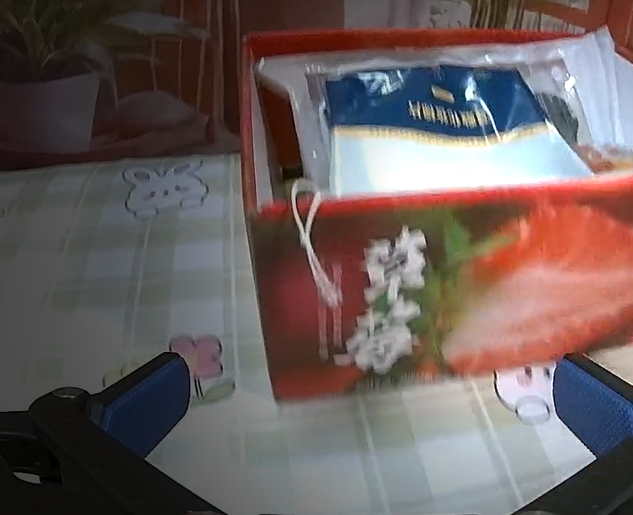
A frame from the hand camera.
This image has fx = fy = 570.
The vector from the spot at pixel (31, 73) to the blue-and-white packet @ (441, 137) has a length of 42.9 centimeters.
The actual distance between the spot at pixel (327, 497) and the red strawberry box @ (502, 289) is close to 12.6 centimeters.
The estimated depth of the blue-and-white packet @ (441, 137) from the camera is 28.9 centimeters.
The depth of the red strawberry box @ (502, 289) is 25.1 centimeters.
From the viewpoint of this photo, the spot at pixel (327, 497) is 24.7 centimeters away.
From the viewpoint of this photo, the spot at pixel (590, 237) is 23.7 centimeters away.
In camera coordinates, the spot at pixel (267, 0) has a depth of 49.1 centimeters.
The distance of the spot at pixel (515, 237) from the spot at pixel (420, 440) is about 11.2 centimeters.
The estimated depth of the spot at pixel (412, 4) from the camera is 52.1 centimeters.
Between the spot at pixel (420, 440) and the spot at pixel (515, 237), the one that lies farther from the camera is the spot at pixel (420, 440).
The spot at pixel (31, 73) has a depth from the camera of 49.7 centimeters.
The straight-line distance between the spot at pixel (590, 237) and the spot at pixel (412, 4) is 37.6 centimeters.
